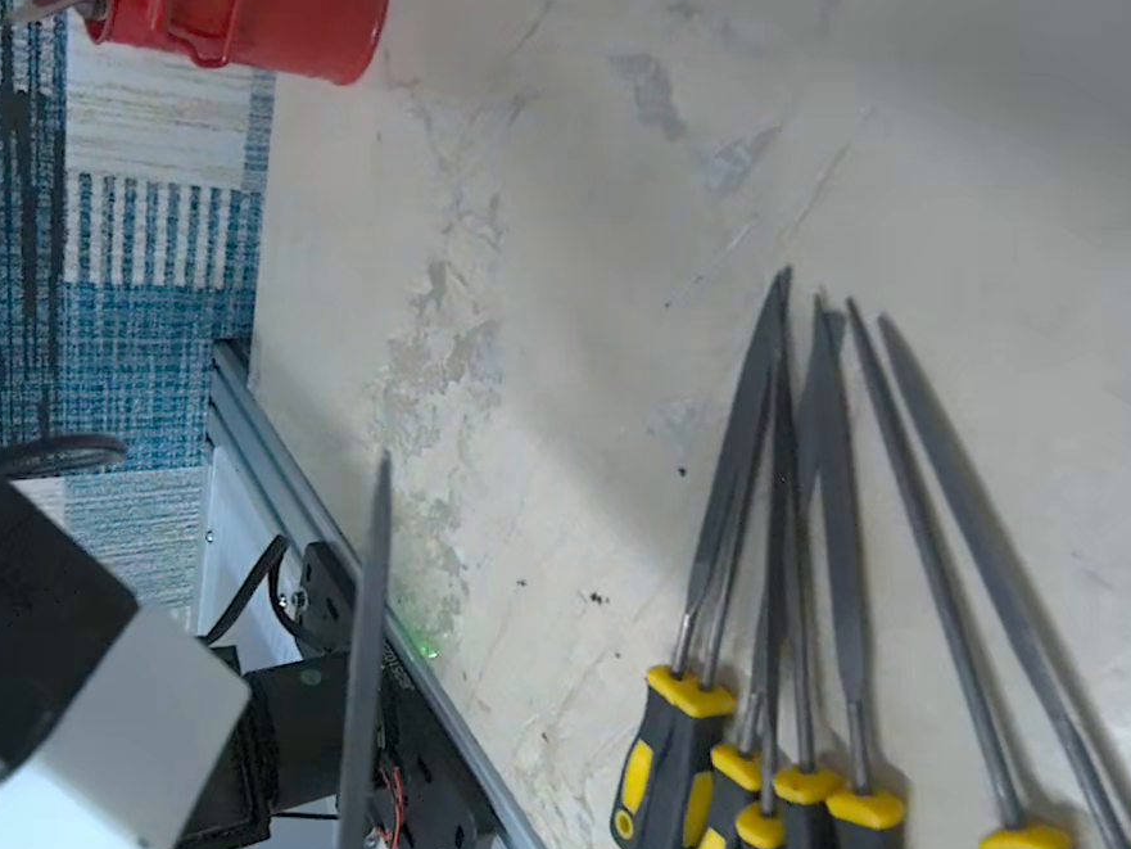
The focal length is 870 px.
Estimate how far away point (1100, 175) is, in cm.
17.0
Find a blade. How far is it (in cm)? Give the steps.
Pixel: (745, 427)
Endpoints: (701, 606), (785, 268)
Span in the image = √((785 - 701)² + (606 - 268)²) = 348 px
Real span ≈ 9.7 cm
Distance from the camera = focal length × real span / span in the image = 870 × 9.7 / 348 = 24.2 cm
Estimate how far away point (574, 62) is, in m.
0.298
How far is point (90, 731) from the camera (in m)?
0.101
